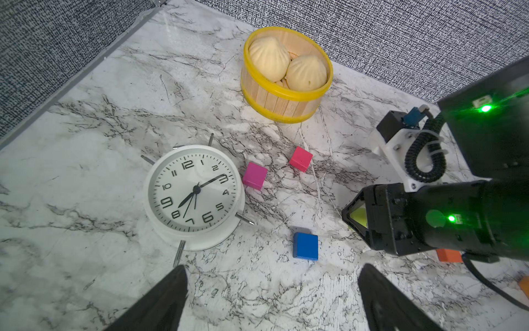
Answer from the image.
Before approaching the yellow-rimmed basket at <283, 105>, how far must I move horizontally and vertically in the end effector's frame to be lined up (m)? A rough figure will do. Right by 0.02 metres, up by 0.04 metres.
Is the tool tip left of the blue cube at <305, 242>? Yes.
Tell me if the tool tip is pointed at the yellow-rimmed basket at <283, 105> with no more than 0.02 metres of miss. No.
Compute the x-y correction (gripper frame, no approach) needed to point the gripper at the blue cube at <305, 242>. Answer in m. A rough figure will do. Right by 0.05 metres, down by 0.10 metres.
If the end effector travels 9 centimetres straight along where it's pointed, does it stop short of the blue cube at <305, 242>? Yes.
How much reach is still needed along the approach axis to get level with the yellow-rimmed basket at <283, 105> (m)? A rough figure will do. 0.26 metres.
